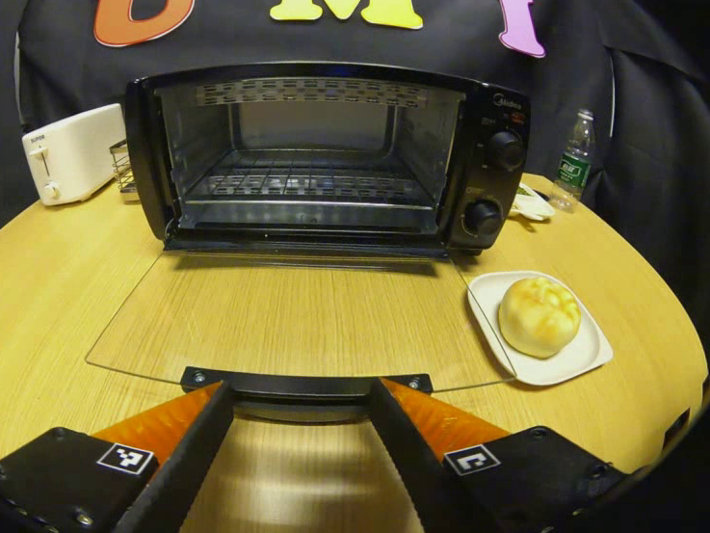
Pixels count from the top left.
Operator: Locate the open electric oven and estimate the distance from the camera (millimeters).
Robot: x=326, y=159, 396 millimetres
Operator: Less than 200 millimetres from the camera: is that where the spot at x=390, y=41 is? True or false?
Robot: False
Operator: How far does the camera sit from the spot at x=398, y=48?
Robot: Maybe 491 millimetres.
